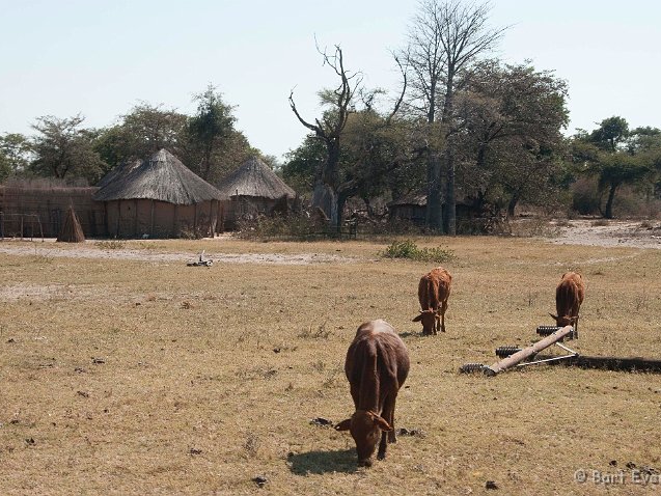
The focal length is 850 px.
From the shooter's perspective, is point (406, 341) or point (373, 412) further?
point (406, 341)

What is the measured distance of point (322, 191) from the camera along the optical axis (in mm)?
56749

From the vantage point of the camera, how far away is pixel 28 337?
45.6 ft

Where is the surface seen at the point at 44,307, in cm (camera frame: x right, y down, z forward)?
(-584, 122, 1727)

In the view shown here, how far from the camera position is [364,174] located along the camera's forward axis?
161ft

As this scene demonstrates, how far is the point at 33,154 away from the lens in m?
67.0

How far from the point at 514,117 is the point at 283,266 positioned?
2781 cm

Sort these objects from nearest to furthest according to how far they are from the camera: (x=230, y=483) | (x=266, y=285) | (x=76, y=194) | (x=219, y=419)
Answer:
(x=230, y=483) → (x=219, y=419) → (x=266, y=285) → (x=76, y=194)

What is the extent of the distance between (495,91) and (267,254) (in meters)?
24.8

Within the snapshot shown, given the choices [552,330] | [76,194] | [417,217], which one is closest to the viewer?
[552,330]

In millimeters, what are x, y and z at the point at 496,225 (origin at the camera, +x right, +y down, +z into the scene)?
(10063, -1353, 51811)

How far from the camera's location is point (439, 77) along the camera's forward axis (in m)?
50.9

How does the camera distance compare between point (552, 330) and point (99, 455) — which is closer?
point (99, 455)

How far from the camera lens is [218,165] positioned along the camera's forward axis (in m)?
65.6

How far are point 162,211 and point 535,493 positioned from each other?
1522 inches

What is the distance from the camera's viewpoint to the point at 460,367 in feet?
38.6

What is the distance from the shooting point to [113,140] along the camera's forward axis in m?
68.3

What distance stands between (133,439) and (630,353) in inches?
314

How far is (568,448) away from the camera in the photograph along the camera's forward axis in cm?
839

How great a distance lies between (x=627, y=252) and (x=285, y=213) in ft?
80.5

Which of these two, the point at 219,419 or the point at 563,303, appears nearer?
the point at 219,419

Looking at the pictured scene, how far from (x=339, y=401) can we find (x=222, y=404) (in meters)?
1.39

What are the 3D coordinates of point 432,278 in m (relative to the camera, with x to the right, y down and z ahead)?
(1.75, 0.53, 14.69)
